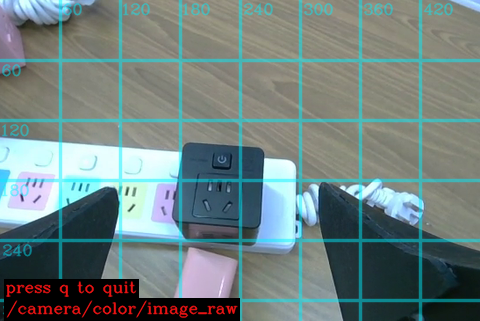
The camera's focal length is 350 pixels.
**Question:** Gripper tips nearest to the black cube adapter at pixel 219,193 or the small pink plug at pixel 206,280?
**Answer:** The black cube adapter.

